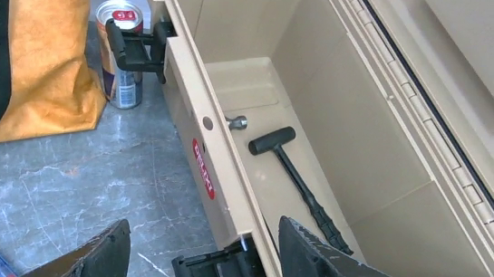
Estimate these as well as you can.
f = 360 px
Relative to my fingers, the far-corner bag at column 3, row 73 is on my left.
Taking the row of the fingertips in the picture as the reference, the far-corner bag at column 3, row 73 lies above it.
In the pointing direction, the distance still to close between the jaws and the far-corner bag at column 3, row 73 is 9.5 in.
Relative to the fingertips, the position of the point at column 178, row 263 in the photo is lower.
